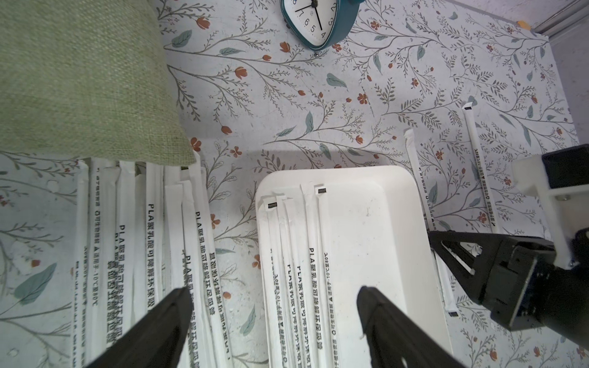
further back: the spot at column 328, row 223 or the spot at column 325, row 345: The spot at column 328, row 223
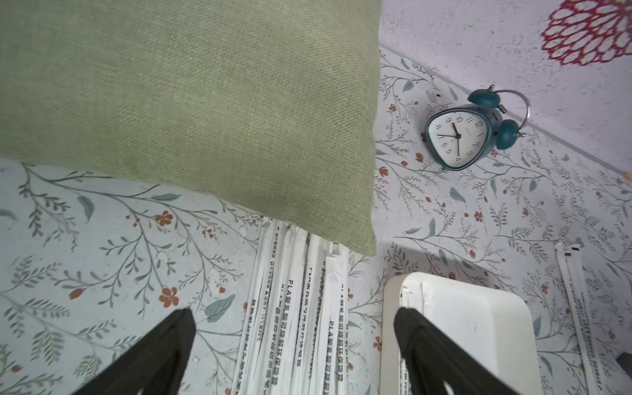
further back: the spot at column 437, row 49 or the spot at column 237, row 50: The spot at column 437, row 49
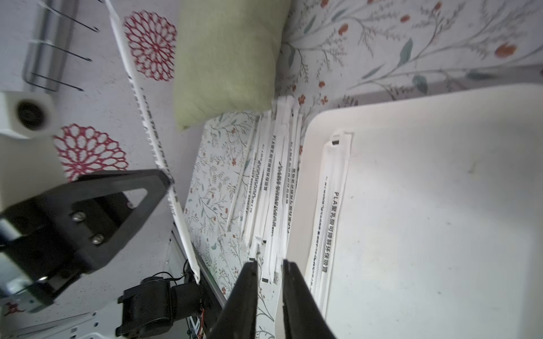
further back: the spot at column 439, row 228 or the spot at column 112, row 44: The spot at column 112, row 44
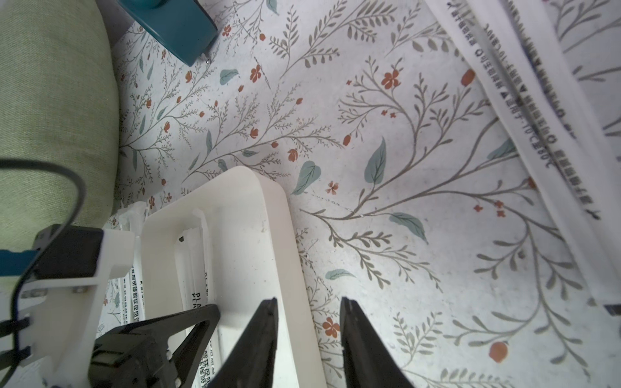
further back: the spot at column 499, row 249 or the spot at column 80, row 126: The spot at column 80, row 126
